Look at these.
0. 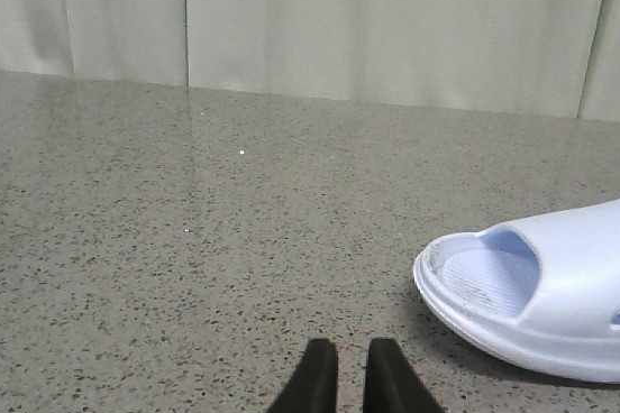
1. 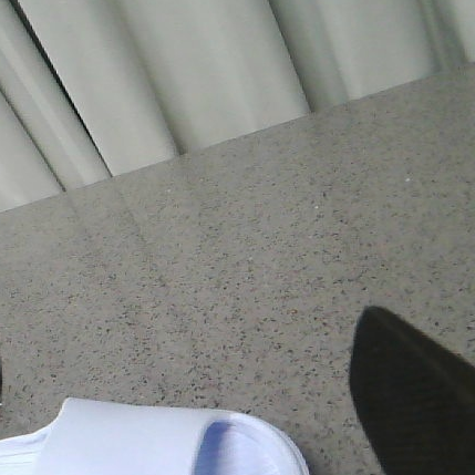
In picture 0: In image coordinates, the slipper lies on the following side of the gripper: right.
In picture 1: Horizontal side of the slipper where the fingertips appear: right
